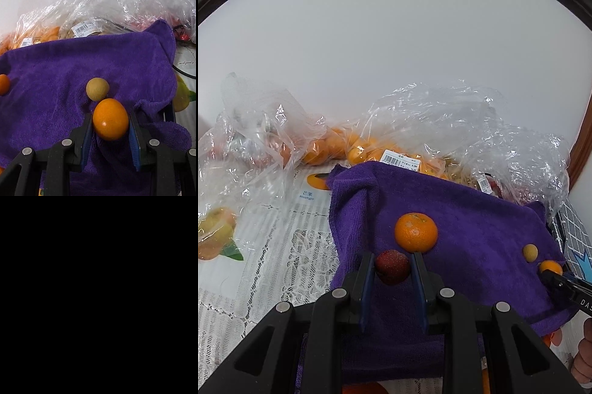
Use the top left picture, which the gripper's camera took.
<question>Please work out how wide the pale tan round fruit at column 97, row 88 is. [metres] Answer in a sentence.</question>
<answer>To fit around the pale tan round fruit at column 97, row 88, the fingers should spread 0.026 m.</answer>
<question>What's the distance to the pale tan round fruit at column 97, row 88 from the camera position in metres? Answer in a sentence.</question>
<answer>From the lens, the pale tan round fruit at column 97, row 88 is about 0.145 m away.</answer>
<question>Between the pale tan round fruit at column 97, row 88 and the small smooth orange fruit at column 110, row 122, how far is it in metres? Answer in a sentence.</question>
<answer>The segment joining the small smooth orange fruit at column 110, row 122 and the pale tan round fruit at column 97, row 88 has a length of 0.051 m.</answer>
